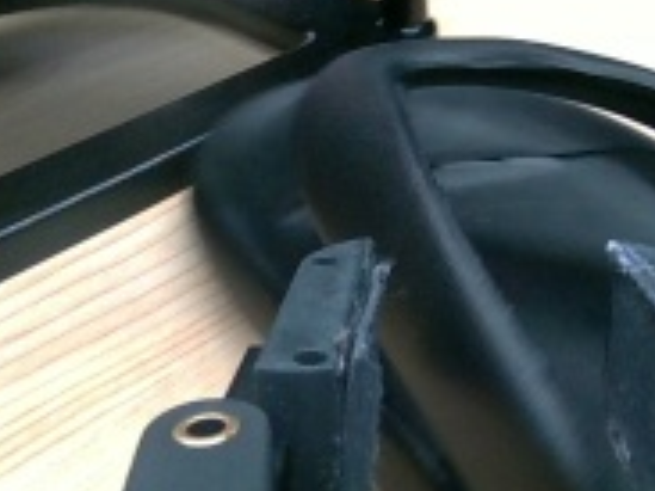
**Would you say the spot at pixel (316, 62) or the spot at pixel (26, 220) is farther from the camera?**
The spot at pixel (316, 62).

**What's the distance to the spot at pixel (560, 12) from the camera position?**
31.0 centimetres.

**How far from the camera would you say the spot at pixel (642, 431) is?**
8.4 centimetres.

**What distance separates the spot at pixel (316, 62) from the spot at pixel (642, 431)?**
20.7 centimetres.

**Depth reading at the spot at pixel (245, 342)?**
18.6 centimetres.

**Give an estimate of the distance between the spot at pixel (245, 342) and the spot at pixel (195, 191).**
5.7 centimetres.

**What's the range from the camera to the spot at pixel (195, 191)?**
22.4 centimetres.

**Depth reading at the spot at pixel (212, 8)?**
33.3 centimetres.

